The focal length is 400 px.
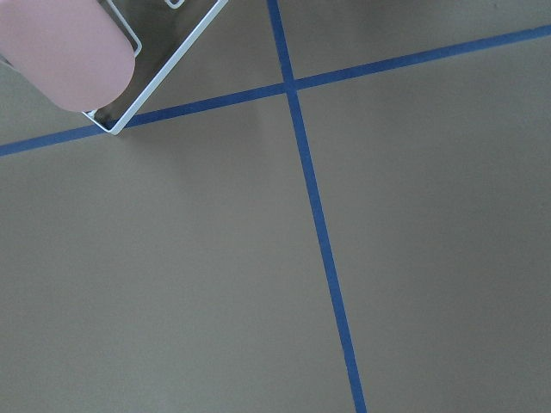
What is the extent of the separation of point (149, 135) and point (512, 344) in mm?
396

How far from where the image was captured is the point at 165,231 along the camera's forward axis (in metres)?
0.380

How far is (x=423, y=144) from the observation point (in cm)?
37.6

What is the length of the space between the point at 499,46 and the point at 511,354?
0.289 meters

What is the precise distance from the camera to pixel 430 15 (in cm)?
37.5

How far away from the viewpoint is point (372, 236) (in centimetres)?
37.7

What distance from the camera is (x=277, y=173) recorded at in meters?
0.379

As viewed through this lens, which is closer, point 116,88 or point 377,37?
point 116,88

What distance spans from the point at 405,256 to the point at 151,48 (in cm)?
31.0

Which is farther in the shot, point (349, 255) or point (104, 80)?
point (349, 255)

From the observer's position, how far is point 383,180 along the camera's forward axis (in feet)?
1.236

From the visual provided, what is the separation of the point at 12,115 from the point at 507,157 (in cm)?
47.2

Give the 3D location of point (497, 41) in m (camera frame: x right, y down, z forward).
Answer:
(0.208, -0.157, 0.374)

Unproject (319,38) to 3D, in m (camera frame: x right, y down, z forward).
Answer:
(0.041, -0.161, 0.377)

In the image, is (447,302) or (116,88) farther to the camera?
(447,302)

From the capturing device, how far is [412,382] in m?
0.377

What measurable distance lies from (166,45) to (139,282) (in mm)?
226

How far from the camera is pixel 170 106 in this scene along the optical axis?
0.380m

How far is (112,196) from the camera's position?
1.251 ft

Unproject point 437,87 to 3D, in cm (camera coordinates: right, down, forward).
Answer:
(15.2, -11.4, 37.5)

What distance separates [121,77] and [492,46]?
33.2cm
